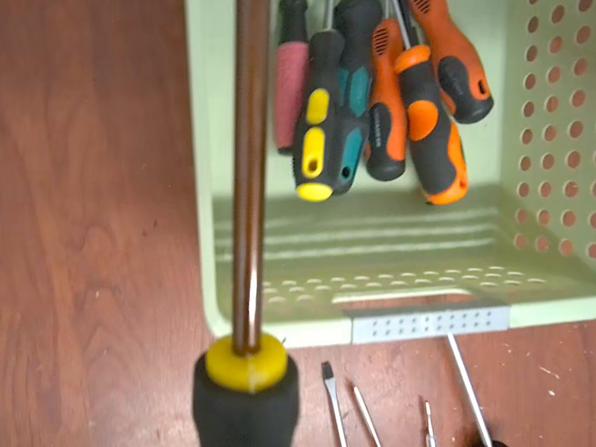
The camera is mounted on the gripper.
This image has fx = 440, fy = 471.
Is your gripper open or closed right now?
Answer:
I can't tell, because no gripper fingers or jaws are clearly visible in this view.
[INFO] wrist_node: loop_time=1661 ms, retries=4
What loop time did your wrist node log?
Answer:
1661 ms
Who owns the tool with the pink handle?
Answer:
I can't tell from the photo who owns it.
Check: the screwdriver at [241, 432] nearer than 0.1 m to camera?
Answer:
yes
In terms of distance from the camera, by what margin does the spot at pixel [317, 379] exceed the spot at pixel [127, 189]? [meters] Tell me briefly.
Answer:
0.041 m, approximately.
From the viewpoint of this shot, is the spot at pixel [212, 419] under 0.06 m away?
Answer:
no
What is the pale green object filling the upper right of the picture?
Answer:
A plastic basket
